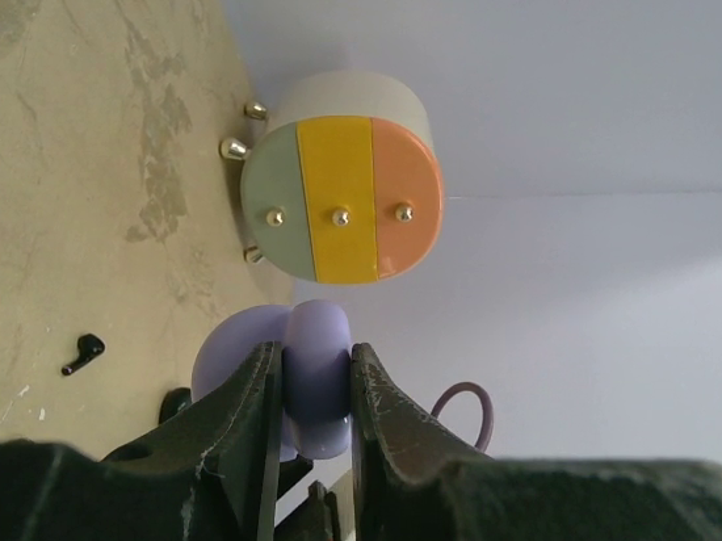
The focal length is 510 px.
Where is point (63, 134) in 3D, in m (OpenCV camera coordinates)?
(-0.183, -0.084, 0.305)

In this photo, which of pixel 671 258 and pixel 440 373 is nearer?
pixel 440 373

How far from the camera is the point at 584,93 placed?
30.15 inches

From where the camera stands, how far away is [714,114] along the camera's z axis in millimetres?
810

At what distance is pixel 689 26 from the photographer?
2.133 ft

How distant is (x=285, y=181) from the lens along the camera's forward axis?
1.898ft

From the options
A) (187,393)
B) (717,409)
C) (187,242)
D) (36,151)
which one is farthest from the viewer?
(717,409)

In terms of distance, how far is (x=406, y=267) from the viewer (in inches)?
25.61

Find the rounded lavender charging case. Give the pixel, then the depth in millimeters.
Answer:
(315, 370), 137 millimeters

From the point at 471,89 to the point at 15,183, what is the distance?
643 millimetres

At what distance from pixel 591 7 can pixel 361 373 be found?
67.2cm

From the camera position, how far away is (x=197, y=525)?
0.199 ft

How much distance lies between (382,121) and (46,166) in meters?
0.339

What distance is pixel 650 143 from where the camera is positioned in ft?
2.898

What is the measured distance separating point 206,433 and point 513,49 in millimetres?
721

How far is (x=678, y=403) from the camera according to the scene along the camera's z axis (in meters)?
0.923

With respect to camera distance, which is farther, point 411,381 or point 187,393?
point 411,381

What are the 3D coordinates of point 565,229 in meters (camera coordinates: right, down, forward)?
(0.408, -0.083, 1.032)
